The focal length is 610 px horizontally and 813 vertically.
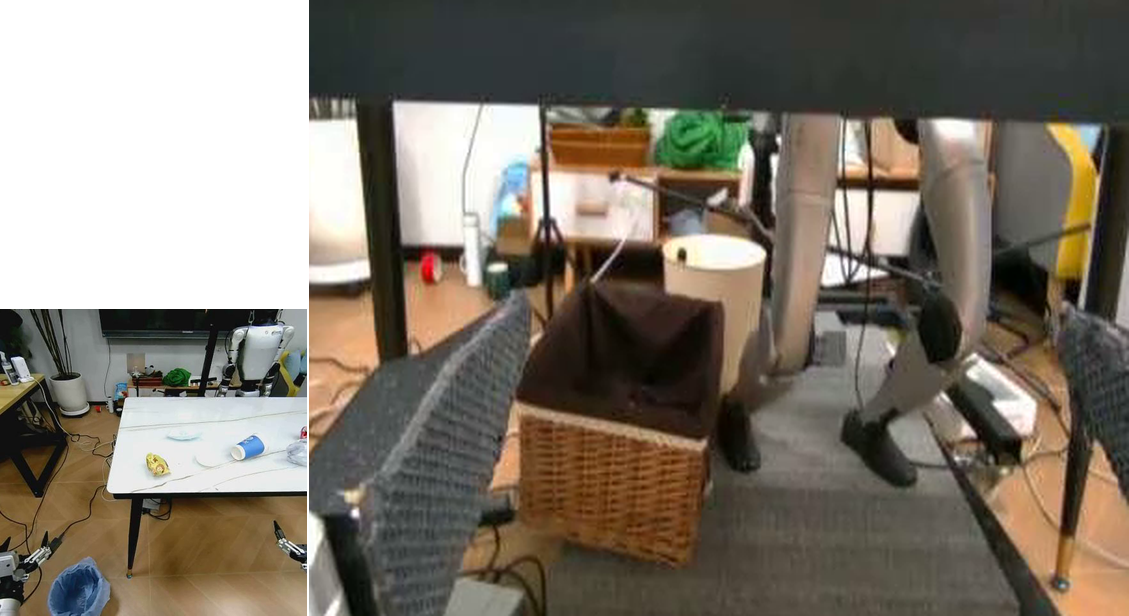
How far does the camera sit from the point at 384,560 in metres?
0.073

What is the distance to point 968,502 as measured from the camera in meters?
1.156

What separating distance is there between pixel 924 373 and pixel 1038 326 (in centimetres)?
125.5

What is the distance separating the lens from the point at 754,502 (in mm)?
1142

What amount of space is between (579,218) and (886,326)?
116.3cm

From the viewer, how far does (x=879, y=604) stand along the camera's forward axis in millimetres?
949

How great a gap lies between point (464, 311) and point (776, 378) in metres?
1.519

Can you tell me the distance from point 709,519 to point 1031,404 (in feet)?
3.156

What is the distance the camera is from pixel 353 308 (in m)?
2.176

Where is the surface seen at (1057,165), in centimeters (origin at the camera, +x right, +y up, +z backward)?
(114.7, 36.3, -198.8)

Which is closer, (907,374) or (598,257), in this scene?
(907,374)

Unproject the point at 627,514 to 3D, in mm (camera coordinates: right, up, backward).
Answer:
(-147, -253, -986)

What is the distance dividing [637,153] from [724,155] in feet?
1.076

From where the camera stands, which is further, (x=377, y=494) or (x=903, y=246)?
(x=903, y=246)

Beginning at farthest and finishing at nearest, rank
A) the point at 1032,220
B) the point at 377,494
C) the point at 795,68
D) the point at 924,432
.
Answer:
the point at 1032,220 → the point at 924,432 → the point at 795,68 → the point at 377,494

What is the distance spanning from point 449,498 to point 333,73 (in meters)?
0.161

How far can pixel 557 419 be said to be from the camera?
36.85 inches

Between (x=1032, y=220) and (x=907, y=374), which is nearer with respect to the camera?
(x=907, y=374)

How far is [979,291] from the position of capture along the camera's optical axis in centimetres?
101.3

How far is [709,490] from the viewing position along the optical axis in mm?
1163

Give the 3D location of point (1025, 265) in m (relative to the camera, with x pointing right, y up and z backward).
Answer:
(1.143, 0.120, -2.193)

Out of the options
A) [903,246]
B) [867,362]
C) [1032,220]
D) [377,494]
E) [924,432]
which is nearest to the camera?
[377,494]

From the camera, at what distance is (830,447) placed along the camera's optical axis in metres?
1.303
